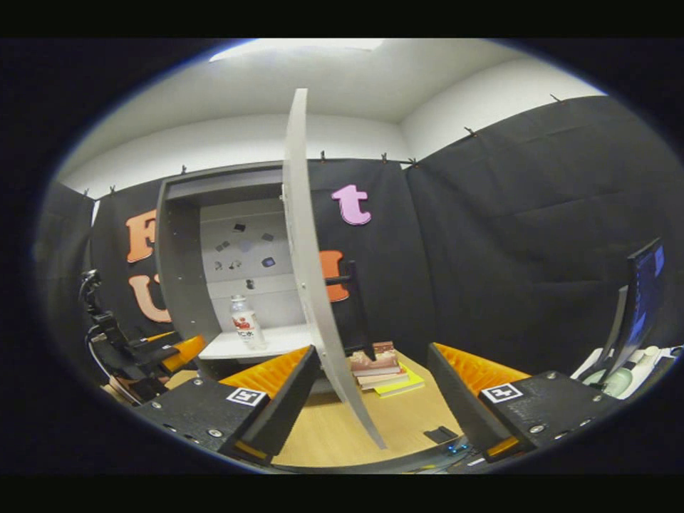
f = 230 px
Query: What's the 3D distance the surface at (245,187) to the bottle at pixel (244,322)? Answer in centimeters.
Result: Approximately 48.1 cm
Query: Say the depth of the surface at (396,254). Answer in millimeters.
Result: Approximately 1179 mm
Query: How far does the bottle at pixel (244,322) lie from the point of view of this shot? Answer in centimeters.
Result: Approximately 61.7 cm
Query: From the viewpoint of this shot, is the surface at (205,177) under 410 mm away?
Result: Nope
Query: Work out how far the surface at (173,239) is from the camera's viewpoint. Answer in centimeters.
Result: Approximately 58.9 cm
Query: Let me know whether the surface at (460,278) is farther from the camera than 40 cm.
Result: Yep
